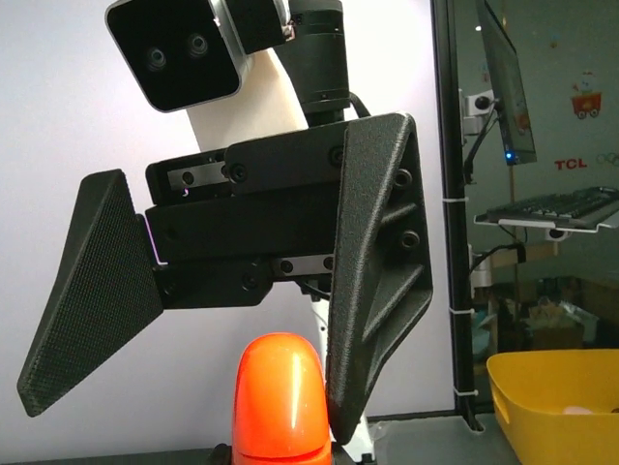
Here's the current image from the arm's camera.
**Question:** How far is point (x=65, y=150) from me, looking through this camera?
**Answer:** Approximately 76.1 centimetres.

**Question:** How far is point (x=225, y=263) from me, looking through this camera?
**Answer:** Approximately 17.7 centimetres.

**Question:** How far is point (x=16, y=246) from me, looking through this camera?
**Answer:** Approximately 78.2 centimetres.

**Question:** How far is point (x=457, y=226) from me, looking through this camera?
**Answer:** Approximately 77.1 centimetres.

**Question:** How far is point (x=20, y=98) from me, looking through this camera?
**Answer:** Approximately 74.4 centimetres.

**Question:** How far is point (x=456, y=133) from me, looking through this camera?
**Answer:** Approximately 75.3 centimetres.

